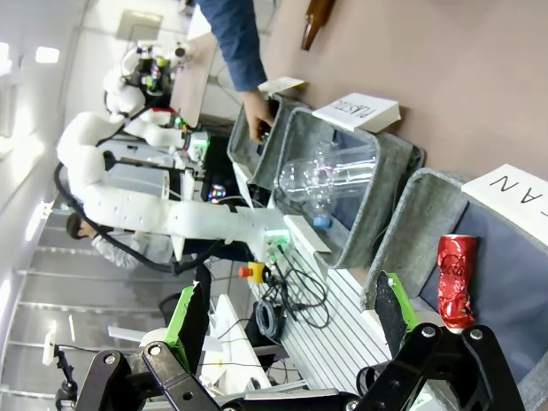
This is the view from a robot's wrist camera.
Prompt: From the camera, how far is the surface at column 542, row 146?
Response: 0.275 m

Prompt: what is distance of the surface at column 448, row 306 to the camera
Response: 0.343 m

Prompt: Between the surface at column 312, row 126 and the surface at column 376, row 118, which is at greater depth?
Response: the surface at column 312, row 126

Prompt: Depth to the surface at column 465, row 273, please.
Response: 0.339 m

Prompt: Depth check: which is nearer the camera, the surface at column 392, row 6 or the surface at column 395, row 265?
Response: the surface at column 395, row 265

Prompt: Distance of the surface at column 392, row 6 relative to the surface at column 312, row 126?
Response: 0.304 m

